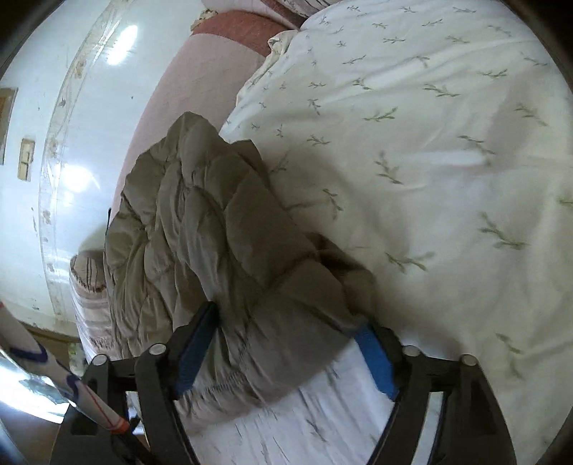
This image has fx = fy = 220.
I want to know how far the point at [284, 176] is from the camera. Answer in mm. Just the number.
190
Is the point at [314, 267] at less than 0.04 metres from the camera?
no
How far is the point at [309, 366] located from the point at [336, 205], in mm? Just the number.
101
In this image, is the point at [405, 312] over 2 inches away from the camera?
yes
